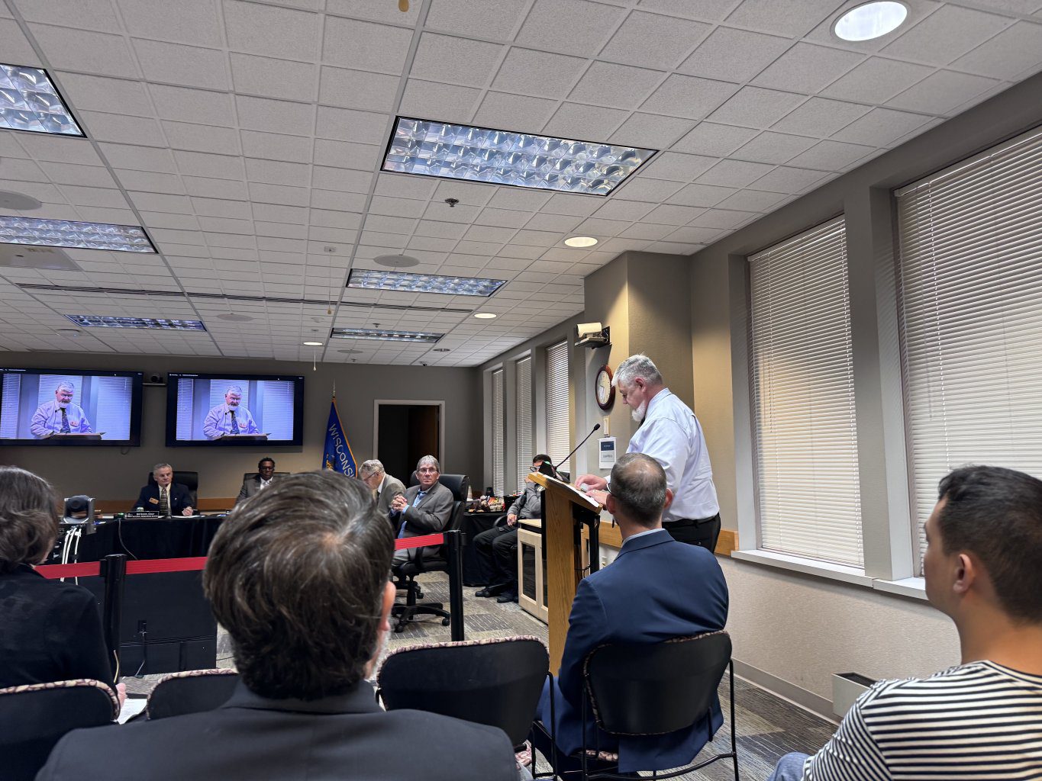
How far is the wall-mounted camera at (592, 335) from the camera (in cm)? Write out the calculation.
Endpoints: (575, 335), (610, 335)
Physical size ≈ 26.9 cm
Size in pixels = 610 - 575 = 35 px
Focal length ≈ 690 px
Distance = focal length * physical size / size in pixels = 690 * 26.9 / 35 = 530.3 cm
